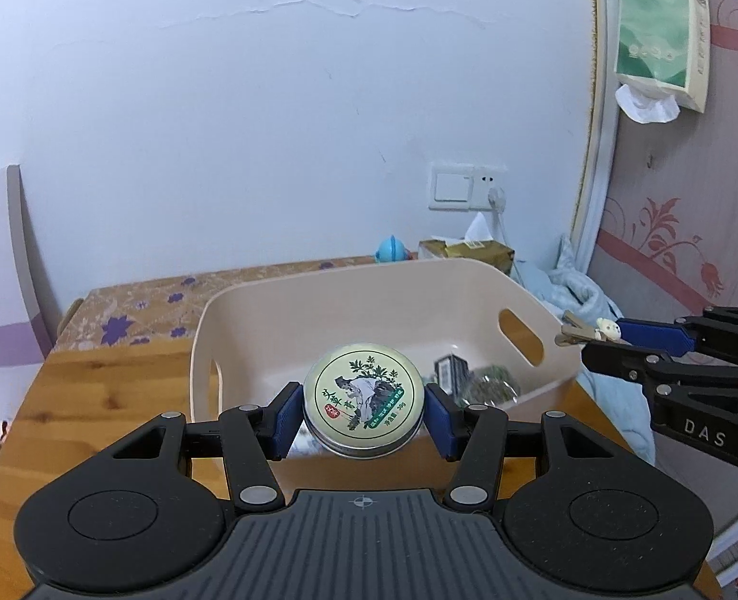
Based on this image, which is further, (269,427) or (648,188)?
(648,188)

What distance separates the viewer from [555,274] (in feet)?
2.336

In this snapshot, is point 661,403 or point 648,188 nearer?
point 661,403

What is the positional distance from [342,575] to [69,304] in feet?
2.608

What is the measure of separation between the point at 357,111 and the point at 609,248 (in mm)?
614

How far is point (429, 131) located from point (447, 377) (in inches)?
17.67

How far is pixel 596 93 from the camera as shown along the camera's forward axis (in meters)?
0.572

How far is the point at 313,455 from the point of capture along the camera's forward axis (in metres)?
0.174

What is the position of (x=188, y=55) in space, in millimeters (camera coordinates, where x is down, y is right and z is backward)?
(-382, -277, -405)

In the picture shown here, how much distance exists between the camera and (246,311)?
337mm

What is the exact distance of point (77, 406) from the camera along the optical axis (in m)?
0.312

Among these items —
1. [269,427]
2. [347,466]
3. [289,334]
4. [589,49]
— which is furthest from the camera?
[589,49]

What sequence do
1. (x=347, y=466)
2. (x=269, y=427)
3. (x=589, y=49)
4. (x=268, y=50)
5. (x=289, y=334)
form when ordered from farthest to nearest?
(x=589, y=49) → (x=268, y=50) → (x=289, y=334) → (x=347, y=466) → (x=269, y=427)

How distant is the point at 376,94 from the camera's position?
1.703 feet

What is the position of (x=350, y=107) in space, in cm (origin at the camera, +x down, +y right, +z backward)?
(-31.2, -2.9, -52.2)

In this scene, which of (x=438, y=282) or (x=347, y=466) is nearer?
(x=347, y=466)

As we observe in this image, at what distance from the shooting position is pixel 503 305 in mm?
358

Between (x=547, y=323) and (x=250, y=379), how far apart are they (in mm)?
305

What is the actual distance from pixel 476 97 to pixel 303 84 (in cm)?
30.6

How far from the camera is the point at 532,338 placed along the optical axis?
1.517 ft

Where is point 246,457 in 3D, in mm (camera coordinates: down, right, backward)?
(36, -28, -74)

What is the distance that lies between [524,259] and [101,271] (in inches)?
35.24

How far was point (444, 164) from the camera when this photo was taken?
0.609 meters
